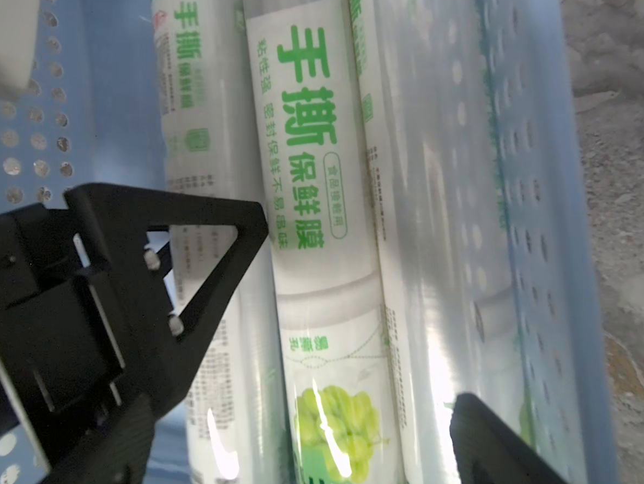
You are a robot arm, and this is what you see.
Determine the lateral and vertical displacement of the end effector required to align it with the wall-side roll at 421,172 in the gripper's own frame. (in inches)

Right by 1.6 inches, then up by 1.5 inches

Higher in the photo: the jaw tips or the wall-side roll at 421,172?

The wall-side roll at 421,172

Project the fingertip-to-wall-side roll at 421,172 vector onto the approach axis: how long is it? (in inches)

Around 2.5 inches

